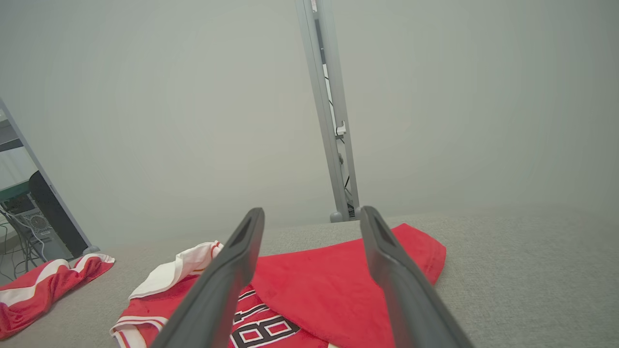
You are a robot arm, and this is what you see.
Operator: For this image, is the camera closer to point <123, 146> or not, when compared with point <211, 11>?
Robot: no
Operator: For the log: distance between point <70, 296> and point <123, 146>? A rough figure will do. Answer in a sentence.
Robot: The vector from point <70, 296> to point <123, 146> has a length of 0.49 m.
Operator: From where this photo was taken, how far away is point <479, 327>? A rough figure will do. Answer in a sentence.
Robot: Point <479, 327> lies at roughly 0.20 m from the camera.
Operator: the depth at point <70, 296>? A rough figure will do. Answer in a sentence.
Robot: The range from the camera to point <70, 296> is 0.37 m.
